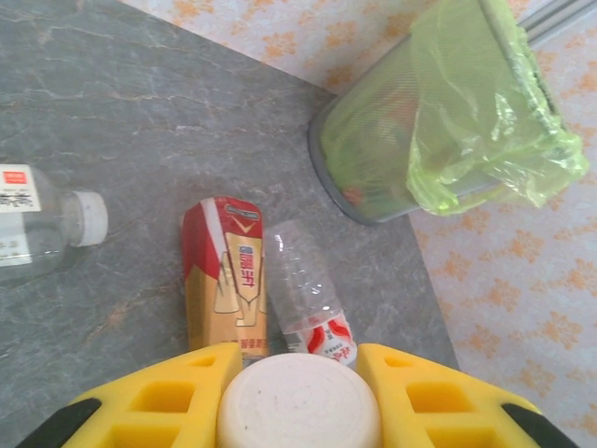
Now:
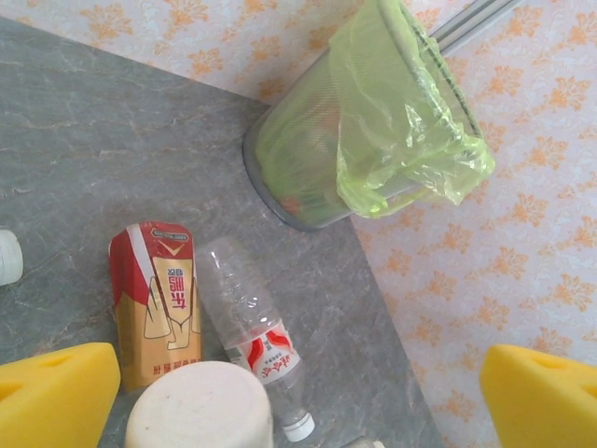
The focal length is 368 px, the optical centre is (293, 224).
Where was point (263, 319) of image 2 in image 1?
[325, 307]
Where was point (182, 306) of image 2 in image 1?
[251, 284]
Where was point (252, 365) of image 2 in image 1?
[311, 352]
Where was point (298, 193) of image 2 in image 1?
[364, 184]
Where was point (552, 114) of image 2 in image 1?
out of view
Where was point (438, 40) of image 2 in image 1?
[526, 30]
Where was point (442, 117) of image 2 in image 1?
[537, 109]
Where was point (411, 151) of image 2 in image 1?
[496, 145]
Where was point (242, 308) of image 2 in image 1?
[306, 294]
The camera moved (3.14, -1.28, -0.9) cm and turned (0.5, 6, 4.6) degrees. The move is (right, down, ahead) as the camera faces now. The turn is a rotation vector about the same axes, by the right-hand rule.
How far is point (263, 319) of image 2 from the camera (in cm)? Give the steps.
In image 1: (325, 307)
Lens distortion: small
Without the rotation = (325, 307) rotated by (-0.5, -6, -4.6) degrees = (293, 309)
Shift in x = 293 − 263 = 30 px
Pixels from centre = 293 − 293 = 0 px
Depth = (focal length × move right − pixels from centre × move ahead) / shift = (368 × 3.14 − 0 × (-0.9)) / 30 = (1155.52 − 0) / 30 = 1155.52 / 30 = 38.5 cm
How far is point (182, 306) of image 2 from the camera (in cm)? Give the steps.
In image 1: (251, 284)
Lens distortion: small
Without the rotation = (251, 284) rotated by (-0.5, -6, -4.6) degrees = (217, 293)
Shift in x = 217 − 182 = 35 px
Pixels from centre = 217 − 293 = -76 px
Depth = (focal length × move right − pixels from centre × move ahead) / shift = (368 × 3.14 − (-76) × (-0.9)) / 35 = (1155.52 − 68.4) / 35 = 1087.12 / 35 = 31.1 cm
